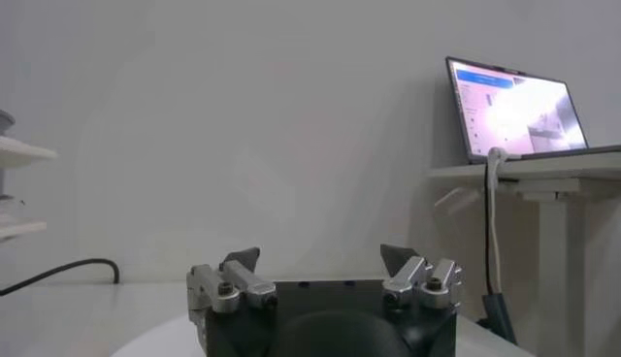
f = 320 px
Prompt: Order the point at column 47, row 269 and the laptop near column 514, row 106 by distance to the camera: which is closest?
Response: the point at column 47, row 269

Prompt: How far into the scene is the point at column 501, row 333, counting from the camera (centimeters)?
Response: roughly 43.6 centimeters

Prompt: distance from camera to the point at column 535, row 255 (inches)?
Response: roughly 31.2 inches

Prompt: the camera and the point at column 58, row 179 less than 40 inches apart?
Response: yes

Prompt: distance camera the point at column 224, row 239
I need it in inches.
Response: roughly 23.4 inches

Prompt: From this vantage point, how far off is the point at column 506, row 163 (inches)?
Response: roughly 19.5 inches

